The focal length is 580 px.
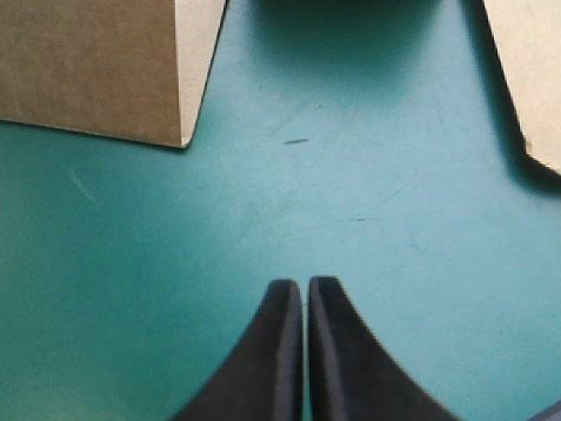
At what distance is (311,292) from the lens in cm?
10.9

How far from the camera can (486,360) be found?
213 mm

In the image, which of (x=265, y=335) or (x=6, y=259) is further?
(x=6, y=259)

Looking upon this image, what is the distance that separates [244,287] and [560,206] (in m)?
0.127

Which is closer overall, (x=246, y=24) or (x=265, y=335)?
(x=265, y=335)

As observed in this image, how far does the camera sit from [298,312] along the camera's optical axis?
4.06 inches

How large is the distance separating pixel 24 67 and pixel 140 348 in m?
0.124

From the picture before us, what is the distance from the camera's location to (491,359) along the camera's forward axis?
0.213m

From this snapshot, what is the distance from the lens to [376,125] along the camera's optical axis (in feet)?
0.786

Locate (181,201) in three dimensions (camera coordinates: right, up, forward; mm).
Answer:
(-40, 4, 236)

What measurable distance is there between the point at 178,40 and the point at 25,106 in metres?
0.070

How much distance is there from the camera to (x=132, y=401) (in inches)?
8.54

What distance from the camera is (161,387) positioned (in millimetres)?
217

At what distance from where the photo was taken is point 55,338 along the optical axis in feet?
0.737

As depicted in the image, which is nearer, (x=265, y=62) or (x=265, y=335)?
(x=265, y=335)

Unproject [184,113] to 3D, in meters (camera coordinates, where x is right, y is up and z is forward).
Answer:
(-0.041, 0.041, 0.245)

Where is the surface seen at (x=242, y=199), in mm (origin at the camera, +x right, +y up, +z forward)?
(-15, 5, 235)

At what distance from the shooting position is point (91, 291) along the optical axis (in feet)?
0.750

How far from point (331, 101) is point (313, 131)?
1.5 centimetres

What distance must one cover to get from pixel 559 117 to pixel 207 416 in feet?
0.700

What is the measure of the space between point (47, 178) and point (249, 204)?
8.4 cm
